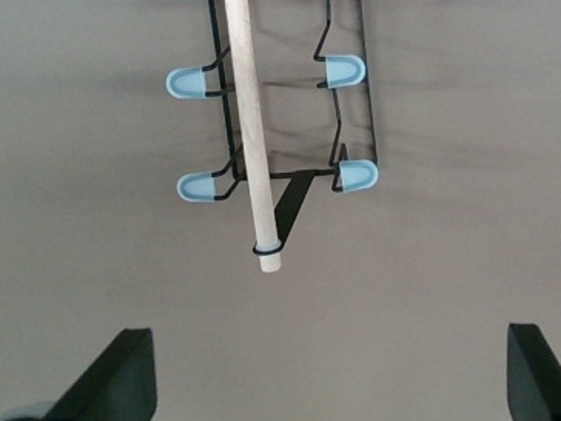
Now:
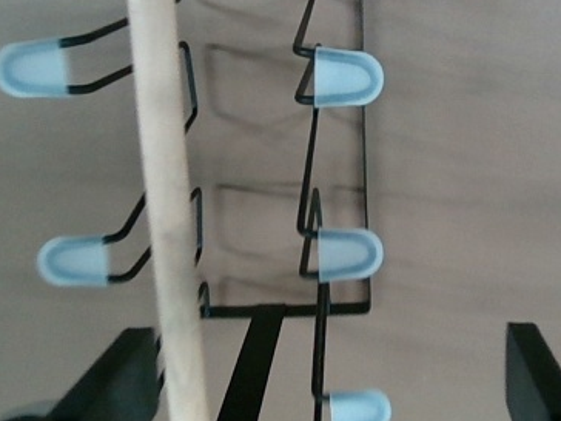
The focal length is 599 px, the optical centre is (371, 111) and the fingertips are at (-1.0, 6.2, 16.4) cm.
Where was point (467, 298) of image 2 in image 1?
[448, 158]
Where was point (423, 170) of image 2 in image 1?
[408, 62]
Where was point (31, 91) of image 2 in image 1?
out of view
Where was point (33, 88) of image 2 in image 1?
out of view
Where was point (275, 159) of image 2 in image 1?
[302, 61]
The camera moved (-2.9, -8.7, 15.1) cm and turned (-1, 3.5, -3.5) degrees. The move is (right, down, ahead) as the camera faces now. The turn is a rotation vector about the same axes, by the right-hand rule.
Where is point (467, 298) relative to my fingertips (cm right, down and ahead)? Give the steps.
Match in image 1: (448, 158)
Lens distortion: small
Corrected for the turn = (448, 158) rotated by (1, -3.5, 3.5) degrees = (408, 151)
Parallax in y = 151 - 298 = -147 px
Pixels from centre = 151 - 111 = 40 px
Depth = (focal length × move down - pixels from centre × move ahead) / parallax = (599 × (-8.7) - 40 × 15.1) / (-147) = (-5211.3 - 604) / (-147) = -5815.3 / (-147) = 39.6 cm
Right of the camera = (x - centre x) × depth / focal length = (467 - 371) × 39.6 / 599 = 6.3 cm
Down from the camera = (y - centre y) × depth / focal length = (298 - 111) × 39.6 / 599 = 12.4 cm
From the fingertips = (right, down, depth) - fingertips = (6.3, 12.4, 39.6) - (-1.0, 6.2, 16.4) = (7.3, 6.2, 23.2) cm
If I closed now, would that point be between the fingertips? no
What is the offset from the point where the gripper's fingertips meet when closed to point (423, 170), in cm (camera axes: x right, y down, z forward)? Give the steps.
Match in image 1: (408, 62)
Lens distortion: small
Corrected for the turn = (408, 62) rotated by (1, -3.5, 3.5) degrees = (375, 53)
Parallax in y = 53 - 170 = -117 px
Pixels from centre = 53 - 111 = -58 px
Depth = (focal length × move down - pixels from centre × move ahead) / parallax = (599 × (-8.7) - (-58) × 15.1) / (-117) = (-5211.3 - (-875.8)) / (-117) = -4335.5 / (-117) = 37.1 cm
Right of the camera = (x - centre x) × depth / focal length = (423 - 371) × 37.1 / 599 = 3.2 cm
Down from the camera = (y - centre y) × depth / focal length = (170 - 111) × 37.1 / 599 = 3.7 cm
From the fingertips = (right, down, depth) - fingertips = (3.2, 3.7, 37.1) - (-1.0, 6.2, 16.4) = (4.2, -2.5, 20.7) cm
If I closed now, would that point be between the fingertips? no
